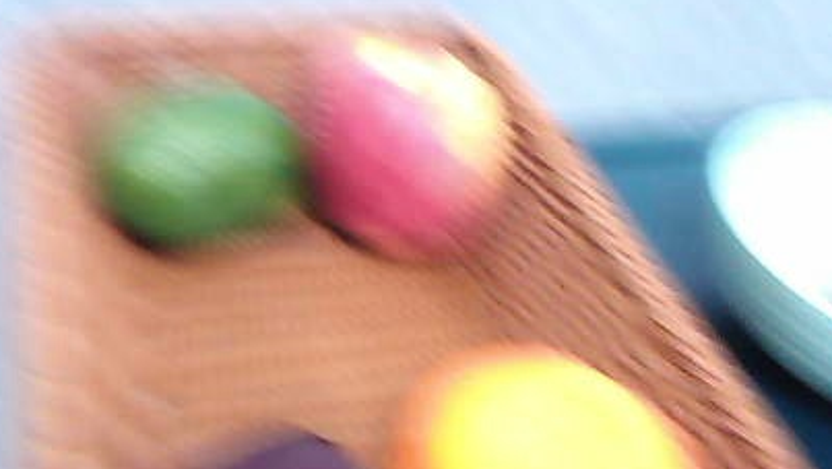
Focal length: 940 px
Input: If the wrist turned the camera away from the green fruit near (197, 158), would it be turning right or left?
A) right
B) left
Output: A)
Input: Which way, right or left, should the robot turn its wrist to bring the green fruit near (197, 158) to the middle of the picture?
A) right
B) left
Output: B)
